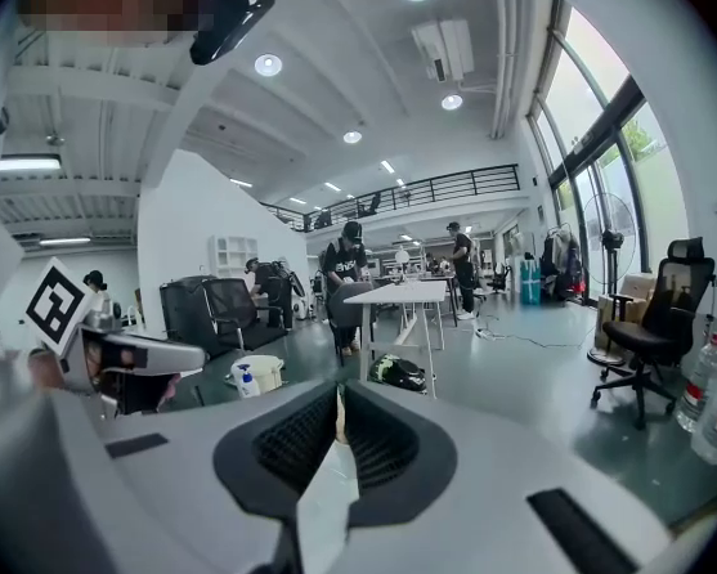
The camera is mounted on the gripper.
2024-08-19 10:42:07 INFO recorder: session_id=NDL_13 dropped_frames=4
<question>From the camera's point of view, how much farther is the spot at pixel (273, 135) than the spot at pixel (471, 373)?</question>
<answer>roughly 3.76 m</answer>
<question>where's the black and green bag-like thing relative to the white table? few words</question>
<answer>Under the table</answer>
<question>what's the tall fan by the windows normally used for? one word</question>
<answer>Cooling</answer>
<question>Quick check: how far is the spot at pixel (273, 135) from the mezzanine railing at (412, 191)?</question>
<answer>roughly 5.00 m</answer>
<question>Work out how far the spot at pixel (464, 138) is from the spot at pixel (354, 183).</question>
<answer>roughly 4.18 m</answer>
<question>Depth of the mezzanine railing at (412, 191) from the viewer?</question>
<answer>roughly 5.89 m</answer>
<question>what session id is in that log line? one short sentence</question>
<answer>The session id is NDL_13.</answer>
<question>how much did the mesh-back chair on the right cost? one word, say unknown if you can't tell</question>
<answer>Unknown</answer>
